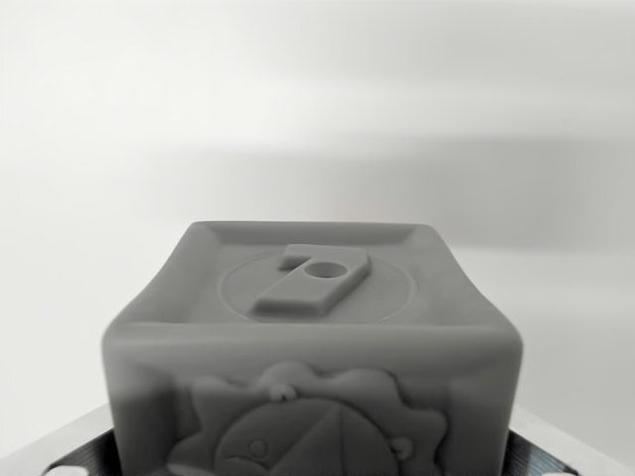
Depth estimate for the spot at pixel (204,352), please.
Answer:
It's about 6.7 cm away.
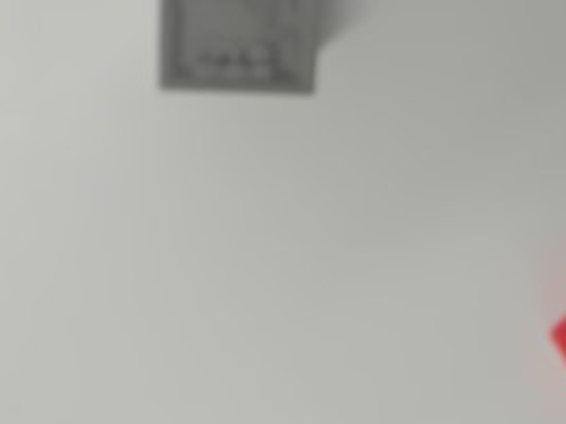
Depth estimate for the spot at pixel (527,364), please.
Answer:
It's about 45.7 cm away.
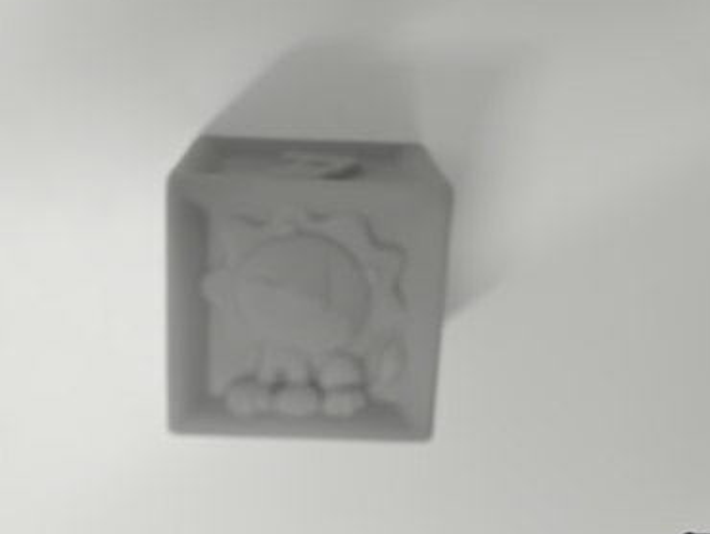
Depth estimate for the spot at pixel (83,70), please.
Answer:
It's about 22.6 cm away.
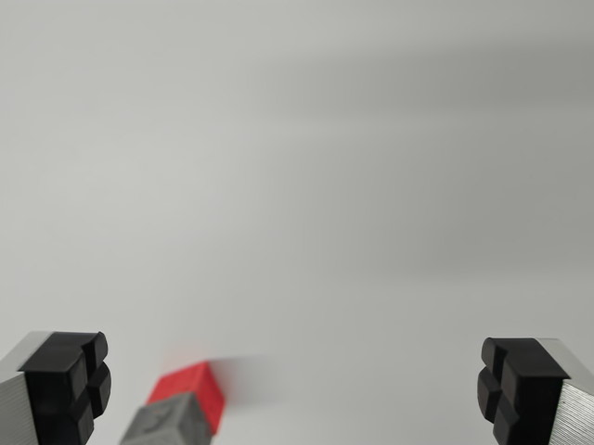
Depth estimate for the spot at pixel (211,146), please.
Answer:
It's about 43.7 cm away.
